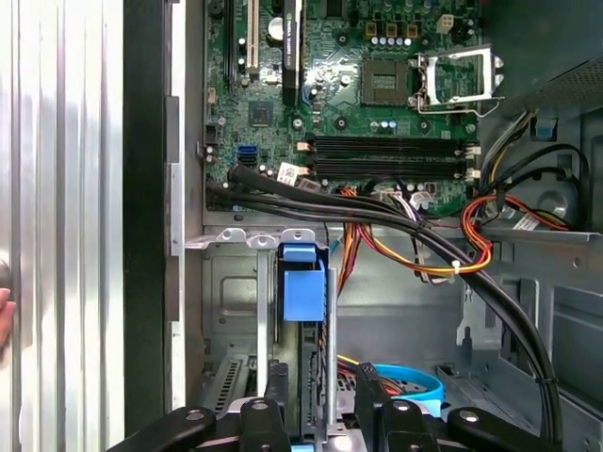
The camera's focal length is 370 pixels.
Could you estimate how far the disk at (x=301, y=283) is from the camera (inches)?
It's about 7.6 in away.
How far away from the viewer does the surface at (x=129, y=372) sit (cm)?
The surface at (x=129, y=372) sits about 17.3 cm away.
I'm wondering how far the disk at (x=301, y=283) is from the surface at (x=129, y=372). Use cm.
I get 9.2 cm.
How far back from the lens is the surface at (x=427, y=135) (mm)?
It's roughly 337 mm from the lens.
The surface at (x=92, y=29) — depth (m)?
Approximately 0.337 m.
